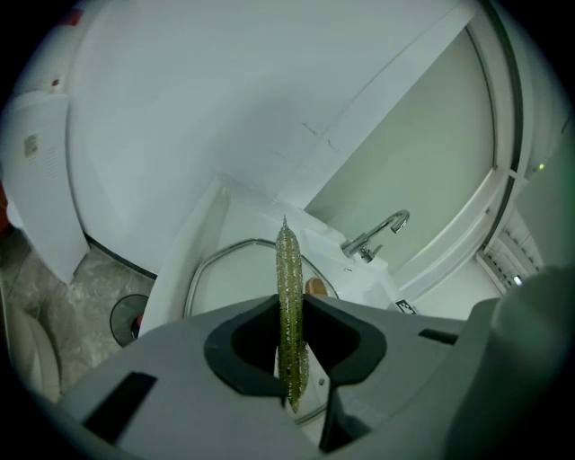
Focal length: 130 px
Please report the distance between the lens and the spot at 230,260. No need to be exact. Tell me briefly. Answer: That's 0.20 m.
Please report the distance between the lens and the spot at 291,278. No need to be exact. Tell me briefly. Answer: That's 0.10 m.
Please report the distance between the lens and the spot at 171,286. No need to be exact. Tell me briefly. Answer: That's 0.11 m.
